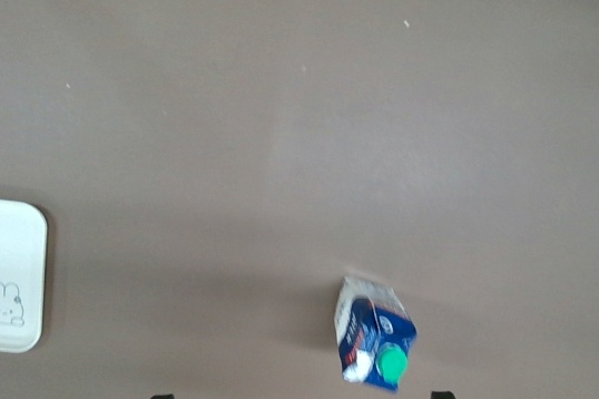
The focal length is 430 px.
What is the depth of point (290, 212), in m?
0.625
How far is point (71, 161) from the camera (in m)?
0.602
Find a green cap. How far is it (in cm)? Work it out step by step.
Location: (392, 362)
Edges: (391, 344), (391, 382)
Apparent span = 382 - 344 = 38 px
Actual span ~ 4.1 cm
Distance = focal length * actual span / apparent span = 430 * 4.1 / 38 = 46.4 cm
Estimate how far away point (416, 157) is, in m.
0.623
